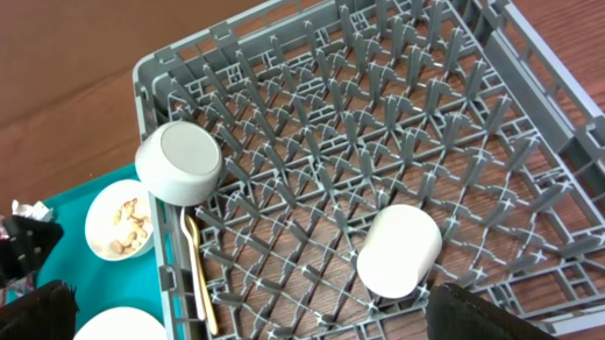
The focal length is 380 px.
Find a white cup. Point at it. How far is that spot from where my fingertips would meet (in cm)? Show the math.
Where the fingertips would meet: pixel (249, 302), depth: about 9.5 cm
White cup: pixel (401, 247), depth: about 35.1 cm
Ahead = object depth - fingertip depth = 35.1 - 9.5 = 25.6 cm
Right of the fingertips: about 14.1 cm
Down from the fingertips: about 4.3 cm
Total distance = sqrt(ahead^2 + right^2 + down^2) = sqrt(25.6^2 + 14.1^2 + 4.3^2) = 29.5 cm
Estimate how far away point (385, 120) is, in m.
0.497
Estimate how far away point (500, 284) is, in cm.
40.2
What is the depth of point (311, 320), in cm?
45.7
